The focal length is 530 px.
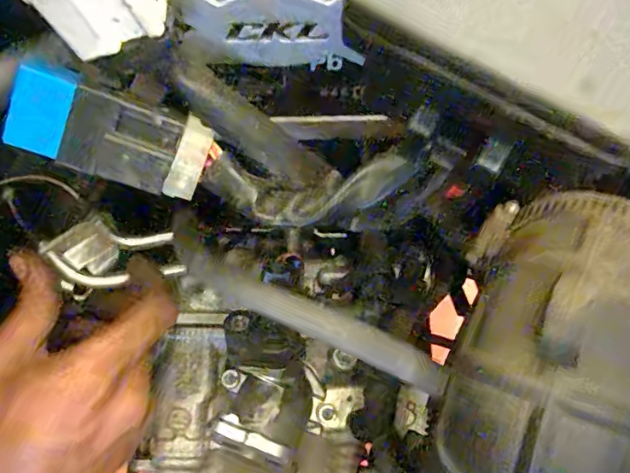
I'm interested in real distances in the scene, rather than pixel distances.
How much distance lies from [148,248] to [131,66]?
153mm

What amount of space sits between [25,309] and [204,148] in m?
0.15

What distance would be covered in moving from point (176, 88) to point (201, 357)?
0.19 meters

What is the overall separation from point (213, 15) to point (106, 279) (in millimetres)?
170

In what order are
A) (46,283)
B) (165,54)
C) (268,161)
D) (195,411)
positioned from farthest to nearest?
1. (195,411)
2. (46,283)
3. (268,161)
4. (165,54)

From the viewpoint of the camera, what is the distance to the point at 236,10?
142mm

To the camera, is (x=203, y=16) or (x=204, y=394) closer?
(x=203, y=16)

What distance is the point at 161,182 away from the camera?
0.16 m

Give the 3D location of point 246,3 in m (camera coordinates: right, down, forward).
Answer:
(-0.018, -0.061, 0.140)

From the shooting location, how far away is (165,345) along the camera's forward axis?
300mm

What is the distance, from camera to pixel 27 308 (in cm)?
24.8

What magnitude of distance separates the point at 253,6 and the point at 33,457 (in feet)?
0.62

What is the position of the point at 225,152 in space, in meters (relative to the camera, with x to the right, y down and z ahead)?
(-0.027, -0.025, 0.160)

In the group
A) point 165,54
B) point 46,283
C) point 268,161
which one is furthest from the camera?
point 46,283

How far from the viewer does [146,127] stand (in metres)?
0.15

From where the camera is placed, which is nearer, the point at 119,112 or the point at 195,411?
the point at 119,112

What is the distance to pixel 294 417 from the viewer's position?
10.61 inches

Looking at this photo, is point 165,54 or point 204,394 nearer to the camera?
point 165,54

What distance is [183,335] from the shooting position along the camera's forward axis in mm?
299

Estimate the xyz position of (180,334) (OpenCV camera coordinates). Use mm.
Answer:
(-76, 55, 299)

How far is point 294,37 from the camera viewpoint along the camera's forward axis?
150mm

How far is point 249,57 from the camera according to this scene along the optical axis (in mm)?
155
